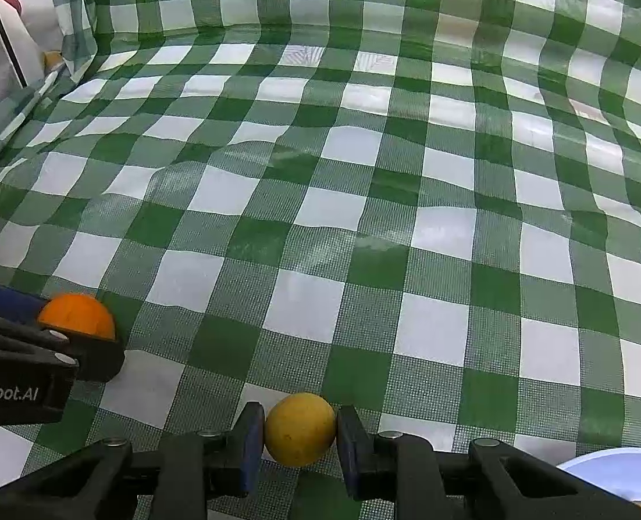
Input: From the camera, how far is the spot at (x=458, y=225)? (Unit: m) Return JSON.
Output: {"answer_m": 0.226}
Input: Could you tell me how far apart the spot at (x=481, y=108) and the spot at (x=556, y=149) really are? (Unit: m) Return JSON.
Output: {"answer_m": 0.061}
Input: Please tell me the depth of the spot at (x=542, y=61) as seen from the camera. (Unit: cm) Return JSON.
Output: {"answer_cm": 31.6}
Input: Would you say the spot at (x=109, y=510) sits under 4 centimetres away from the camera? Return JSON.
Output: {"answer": false}
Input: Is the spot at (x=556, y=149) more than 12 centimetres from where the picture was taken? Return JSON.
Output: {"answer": true}
